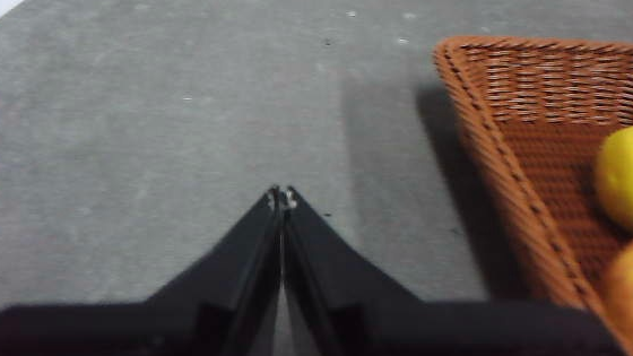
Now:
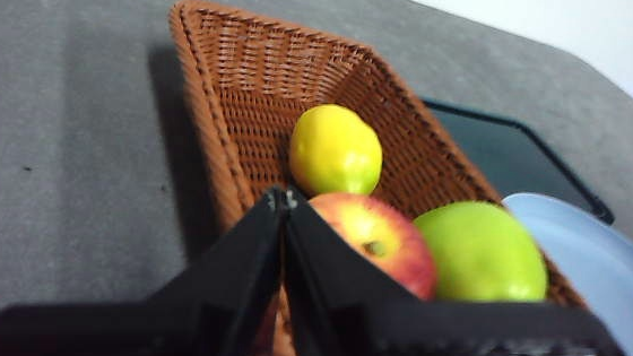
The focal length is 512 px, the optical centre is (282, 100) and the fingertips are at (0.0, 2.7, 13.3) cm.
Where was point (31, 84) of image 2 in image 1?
[319, 139]
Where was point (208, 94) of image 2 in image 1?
[490, 129]
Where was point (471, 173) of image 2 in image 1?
out of view
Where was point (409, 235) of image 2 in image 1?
out of view
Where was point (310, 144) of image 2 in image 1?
[623, 173]
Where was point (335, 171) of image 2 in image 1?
out of view
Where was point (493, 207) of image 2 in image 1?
out of view
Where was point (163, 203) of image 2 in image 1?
[457, 246]
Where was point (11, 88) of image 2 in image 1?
[305, 145]
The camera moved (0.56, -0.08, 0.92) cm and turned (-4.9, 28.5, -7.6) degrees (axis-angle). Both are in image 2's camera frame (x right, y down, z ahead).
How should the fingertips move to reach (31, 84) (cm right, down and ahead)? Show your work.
Match in image 1: (319, 139)
Lens distortion: small, but there's too little parallax to triangulate reliably
Depth ~ 32.6 cm
Right of the camera = (x - centre x) * depth / focal length = (31 - 282) * 32.6 / 512 = -16.0 cm
Down from the camera = (y - centre y) * depth / focal length = (84 - 100) * 32.6 / 512 = -1.0 cm
Offset = (right, down, depth) - fingertips = (-16.0, -1.0, 32.6) - (0.0, 2.7, 13.3) = (-16.0, -3.7, 19.3) cm
Would the fingertips close on that exact spot? no
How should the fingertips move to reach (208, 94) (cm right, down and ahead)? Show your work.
Match in image 1: (490, 129)
Lens distortion: small, but there's too little parallax to triangulate reliably
Depth ~ 28.1 cm
Right of the camera = (x - centre x) * depth / focal length = (208 - 282) * 28.1 / 512 = -4.1 cm
Down from the camera = (y - centre y) * depth / focal length = (94 - 100) * 28.1 / 512 = -0.3 cm
Offset = (right, down, depth) - fingertips = (-4.1, -0.3, 28.1) - (0.0, 2.7, 13.3) = (-4.1, -3.0, 14.8) cm
Would the fingertips close on that exact spot? no
